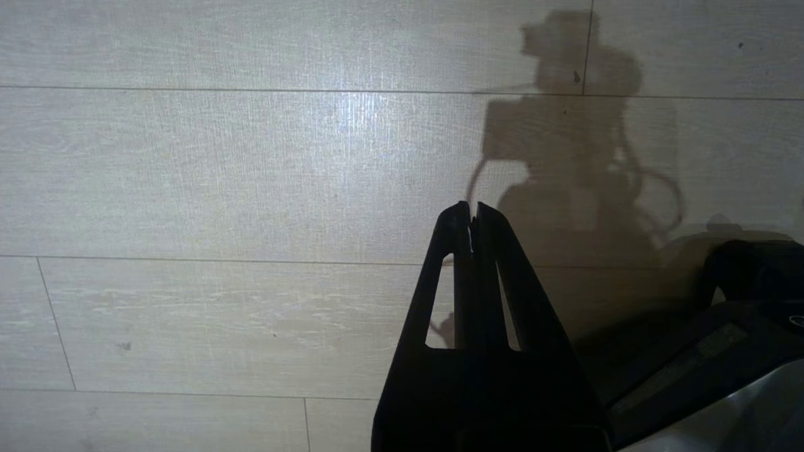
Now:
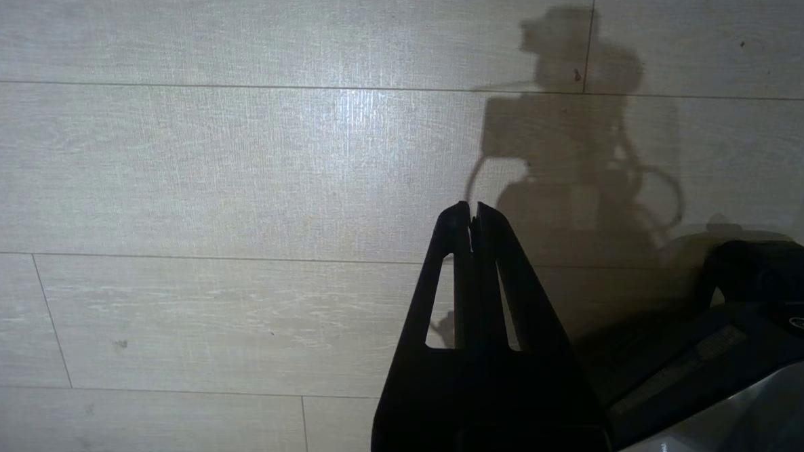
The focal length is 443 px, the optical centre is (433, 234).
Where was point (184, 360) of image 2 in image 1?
[187, 362]
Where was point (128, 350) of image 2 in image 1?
[131, 353]
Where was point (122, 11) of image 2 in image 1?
[126, 17]
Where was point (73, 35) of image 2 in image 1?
[78, 40]
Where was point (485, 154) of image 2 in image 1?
[486, 155]
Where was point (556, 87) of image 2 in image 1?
[556, 88]
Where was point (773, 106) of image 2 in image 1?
[772, 107]
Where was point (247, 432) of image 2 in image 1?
[249, 434]
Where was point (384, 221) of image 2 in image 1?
[385, 222]
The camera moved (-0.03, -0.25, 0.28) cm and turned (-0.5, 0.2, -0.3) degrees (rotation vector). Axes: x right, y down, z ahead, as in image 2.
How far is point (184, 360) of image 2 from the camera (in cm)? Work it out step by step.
In image 1: (187, 362)
Lens distortion: small
Without the rotation = (187, 362) rotated by (0.5, -0.2, 0.3) degrees = (185, 357)
Parallax in y = 357 - 360 = -3 px, too small to triangulate
Depth ≈ 57.3 cm
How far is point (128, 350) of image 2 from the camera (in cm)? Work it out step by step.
In image 1: (131, 353)
Lens distortion: small
Without the rotation = (131, 353) rotated by (0.5, -0.2, 0.3) degrees = (129, 348)
Parallax in y = 348 - 350 = -2 px, too small to triangulate
Depth ≈ 57.1 cm
